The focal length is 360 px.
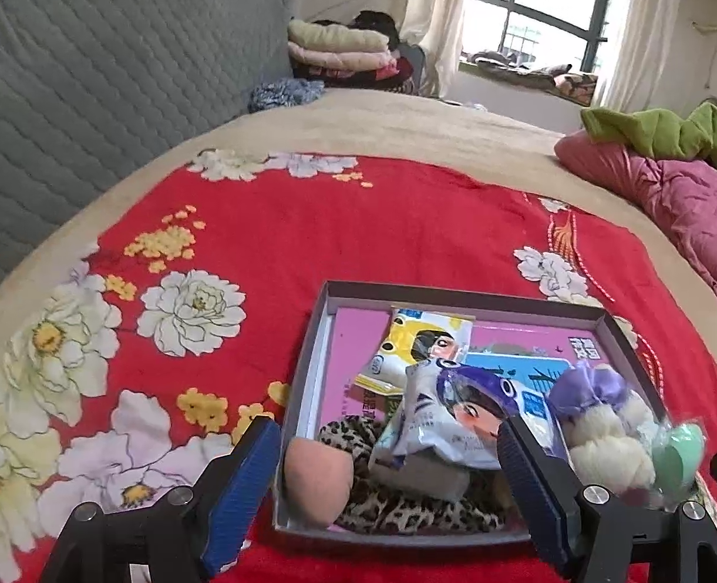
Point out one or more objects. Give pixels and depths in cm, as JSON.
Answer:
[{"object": "peach sponge", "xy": [319, 478], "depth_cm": 17.2}, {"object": "leopard-print cloth", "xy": [399, 505], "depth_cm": 17.3}, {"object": "purple cap", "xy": [586, 391], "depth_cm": 19.3}, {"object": "purple-and-white cartoon packet", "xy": [454, 417], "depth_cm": 16.5}, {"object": "red floral blanket", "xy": [339, 228], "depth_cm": 44.0}, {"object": "shallow grey tray", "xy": [304, 404], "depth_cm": 24.1}]

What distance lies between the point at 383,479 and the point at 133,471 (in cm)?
16.9

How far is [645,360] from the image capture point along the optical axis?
0.995ft

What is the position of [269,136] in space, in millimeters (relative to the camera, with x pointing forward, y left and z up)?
(771, 209, 361)

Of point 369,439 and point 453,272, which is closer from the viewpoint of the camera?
point 369,439

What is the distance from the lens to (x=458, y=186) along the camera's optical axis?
56.9 cm

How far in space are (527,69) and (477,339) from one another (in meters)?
2.92

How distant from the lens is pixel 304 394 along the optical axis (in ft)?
0.80

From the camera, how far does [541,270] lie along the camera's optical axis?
1.366ft

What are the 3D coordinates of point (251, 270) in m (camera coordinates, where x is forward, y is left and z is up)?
(0.364, 0.110, 0.023)

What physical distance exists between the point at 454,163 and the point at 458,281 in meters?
0.45

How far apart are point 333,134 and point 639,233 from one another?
74.7cm

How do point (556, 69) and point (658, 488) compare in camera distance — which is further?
point (556, 69)

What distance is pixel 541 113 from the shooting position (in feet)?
7.74

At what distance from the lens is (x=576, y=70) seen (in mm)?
2177

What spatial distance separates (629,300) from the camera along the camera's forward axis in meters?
0.39

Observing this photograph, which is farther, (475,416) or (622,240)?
(622,240)

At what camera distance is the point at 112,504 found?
0.15m
